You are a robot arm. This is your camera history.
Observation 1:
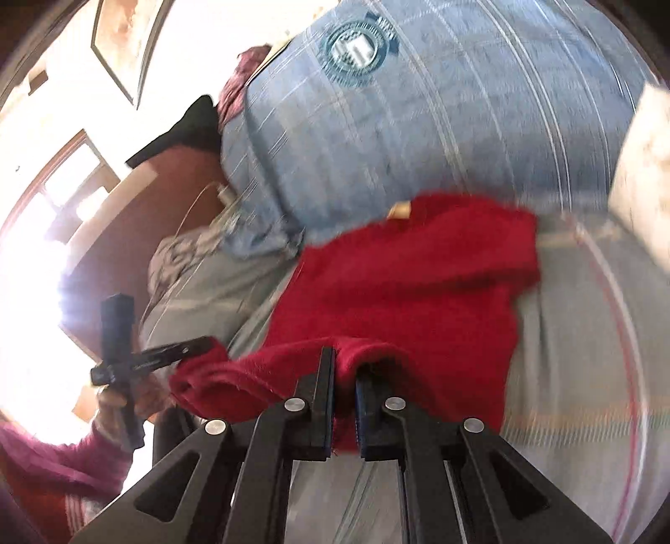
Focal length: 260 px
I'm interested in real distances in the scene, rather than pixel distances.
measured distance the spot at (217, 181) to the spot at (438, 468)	88.5 centimetres
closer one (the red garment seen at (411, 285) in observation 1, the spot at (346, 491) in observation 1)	The spot at (346, 491) in observation 1
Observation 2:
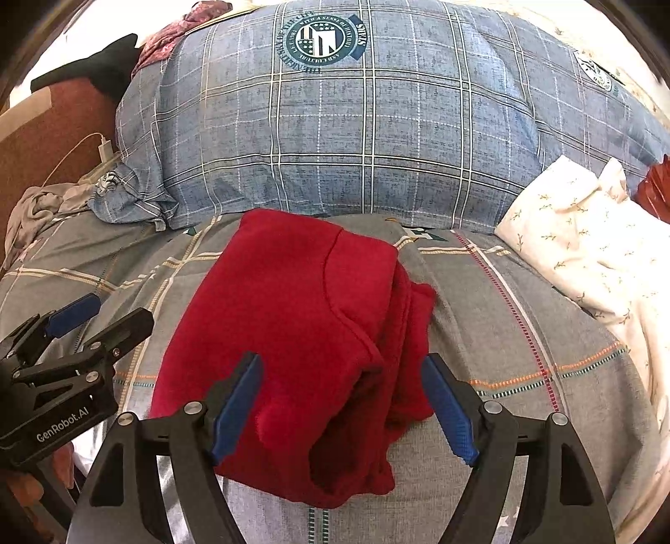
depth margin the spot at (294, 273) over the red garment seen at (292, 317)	3.6 centimetres
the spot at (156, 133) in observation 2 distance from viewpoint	35.3 centimetres
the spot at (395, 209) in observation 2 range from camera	40.6 centimetres
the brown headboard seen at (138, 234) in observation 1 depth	61.3 centimetres
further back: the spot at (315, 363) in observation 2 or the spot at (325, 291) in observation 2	The spot at (325, 291) in observation 2
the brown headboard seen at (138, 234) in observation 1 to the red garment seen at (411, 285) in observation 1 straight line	79.6 centimetres
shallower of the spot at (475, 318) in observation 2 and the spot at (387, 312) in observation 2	The spot at (387, 312) in observation 2
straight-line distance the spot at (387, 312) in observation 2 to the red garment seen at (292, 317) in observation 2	7.0 centimetres
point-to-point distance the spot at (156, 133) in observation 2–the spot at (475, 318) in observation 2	62.2 centimetres
